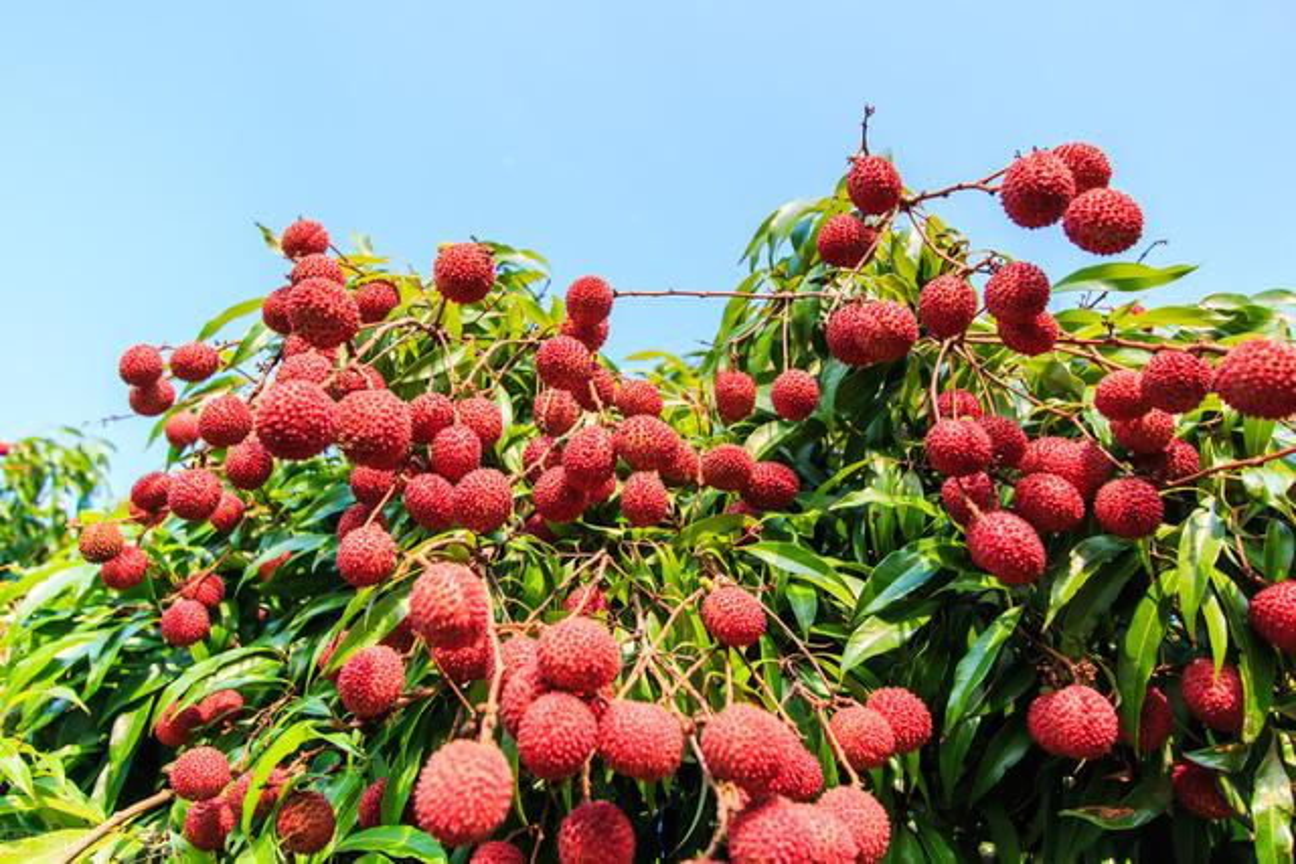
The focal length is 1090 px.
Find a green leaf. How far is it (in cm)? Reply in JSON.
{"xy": [1120, 278], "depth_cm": 62.2}
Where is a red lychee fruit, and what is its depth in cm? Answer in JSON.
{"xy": [464, 792], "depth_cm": 35.3}
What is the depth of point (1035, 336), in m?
0.530
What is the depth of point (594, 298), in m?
0.591
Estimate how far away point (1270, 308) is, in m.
0.586
